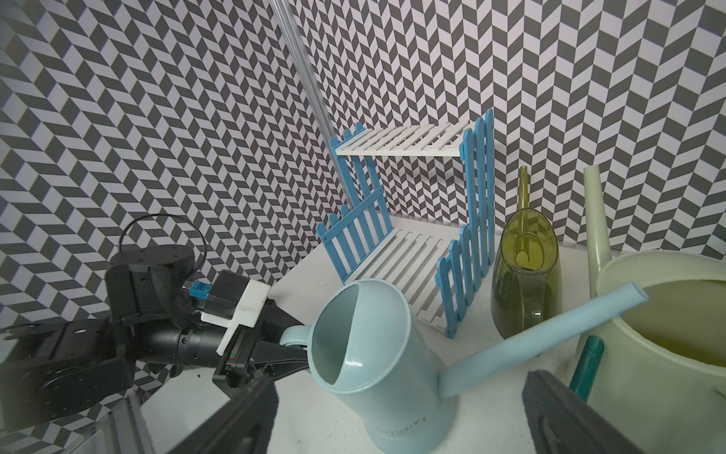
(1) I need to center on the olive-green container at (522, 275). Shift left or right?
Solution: right
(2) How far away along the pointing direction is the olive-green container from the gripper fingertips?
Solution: 0.221 m
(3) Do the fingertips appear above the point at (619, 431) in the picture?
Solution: yes
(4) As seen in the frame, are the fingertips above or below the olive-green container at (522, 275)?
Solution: below
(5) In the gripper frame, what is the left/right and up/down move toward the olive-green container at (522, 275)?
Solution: 0.188 m to the right and 0.108 m down
